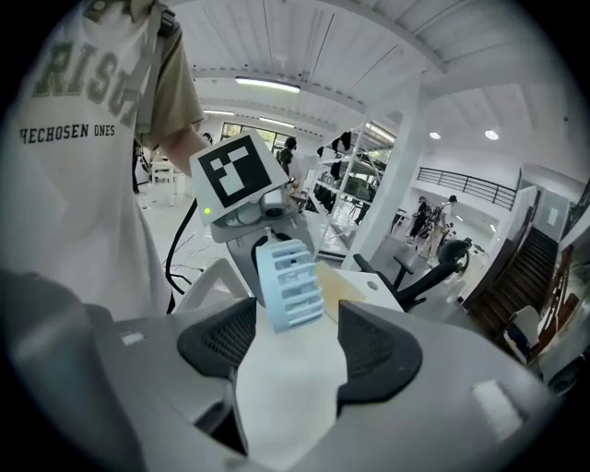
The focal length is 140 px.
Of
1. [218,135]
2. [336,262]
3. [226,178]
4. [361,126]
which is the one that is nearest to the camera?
[226,178]

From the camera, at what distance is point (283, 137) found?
487.5cm

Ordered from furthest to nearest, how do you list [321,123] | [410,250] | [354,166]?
1. [321,123]
2. [410,250]
3. [354,166]

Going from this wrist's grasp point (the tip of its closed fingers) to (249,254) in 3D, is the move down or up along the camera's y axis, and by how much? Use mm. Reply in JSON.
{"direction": "up", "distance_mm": 27}

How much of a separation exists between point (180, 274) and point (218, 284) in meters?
1.232

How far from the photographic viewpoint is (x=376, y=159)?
5.120 meters

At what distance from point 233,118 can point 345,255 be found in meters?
6.319

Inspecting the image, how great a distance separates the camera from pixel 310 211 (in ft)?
11.869

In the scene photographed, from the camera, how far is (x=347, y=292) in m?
0.427

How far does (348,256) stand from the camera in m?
1.866

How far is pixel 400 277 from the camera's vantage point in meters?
1.095

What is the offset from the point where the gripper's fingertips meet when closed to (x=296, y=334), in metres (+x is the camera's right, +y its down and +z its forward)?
(0.001, 0.210, 0.199)

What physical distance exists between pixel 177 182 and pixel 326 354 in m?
4.045

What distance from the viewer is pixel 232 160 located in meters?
0.105

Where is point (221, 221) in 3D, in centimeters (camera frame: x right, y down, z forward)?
(-8.1, -1.0, 13.5)

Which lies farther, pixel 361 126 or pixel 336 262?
pixel 336 262

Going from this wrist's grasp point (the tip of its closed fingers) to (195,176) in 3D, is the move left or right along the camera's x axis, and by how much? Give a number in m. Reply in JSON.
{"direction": "left", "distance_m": 0.080}

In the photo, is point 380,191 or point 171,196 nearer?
point 380,191

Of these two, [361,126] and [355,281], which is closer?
[355,281]

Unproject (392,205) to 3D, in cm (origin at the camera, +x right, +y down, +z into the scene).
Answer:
(109.0, -30.5, 142.0)

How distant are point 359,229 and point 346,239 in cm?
80.8

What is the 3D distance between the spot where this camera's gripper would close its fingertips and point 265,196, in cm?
9.0

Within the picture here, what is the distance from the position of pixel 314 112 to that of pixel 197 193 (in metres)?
4.767

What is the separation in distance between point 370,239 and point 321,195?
93.3 centimetres

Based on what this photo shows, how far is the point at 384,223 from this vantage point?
1.519 meters

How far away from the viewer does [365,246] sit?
1645 millimetres

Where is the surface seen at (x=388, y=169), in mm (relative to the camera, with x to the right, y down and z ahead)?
(1054, -729, 1378)
